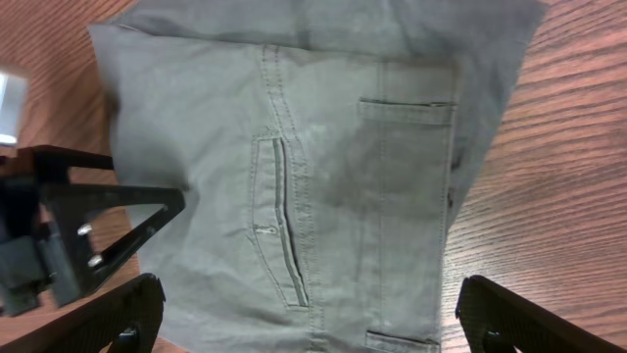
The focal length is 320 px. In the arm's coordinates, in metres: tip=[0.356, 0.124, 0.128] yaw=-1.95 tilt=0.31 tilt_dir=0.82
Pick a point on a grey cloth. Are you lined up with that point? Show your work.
Grey cloth: at (320, 145)
Where the gripper would land: (366, 171)
Offset right in the image ≈ -0.031 m
Offset up in the image ≈ 0.015 m
Image right, in the arm's axes = (cos(yaw), sin(yaw)) = (cos(-1.95), sin(-1.95)) = (-0.370, -0.929)
Image up, in the arm's axes = (-sin(yaw), cos(yaw)) = (0.929, -0.370)
Move = offset right * image right + offset up * image up = -0.031 * (-0.370, -0.929) + 0.015 * (0.929, -0.370) = (0.025, 0.023) m
Goal = tip + move = (0.356, 0.124) + (0.025, 0.023) = (0.381, 0.147) m
Length of the move = sqrt(0.025^2 + 0.023^2) = 0.034 m
Lined up (within 0.02 m)? 0.034 >= 0.02, so no
